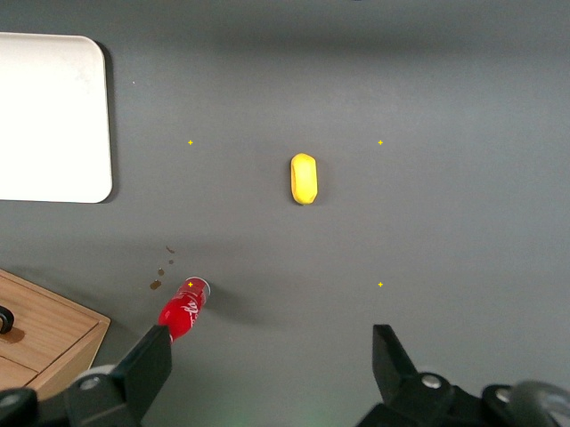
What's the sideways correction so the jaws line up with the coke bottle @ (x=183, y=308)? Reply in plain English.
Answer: Roughly 151 millimetres left.
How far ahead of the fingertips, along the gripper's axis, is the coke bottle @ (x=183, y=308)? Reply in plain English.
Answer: Roughly 345 millimetres ahead of the tips.
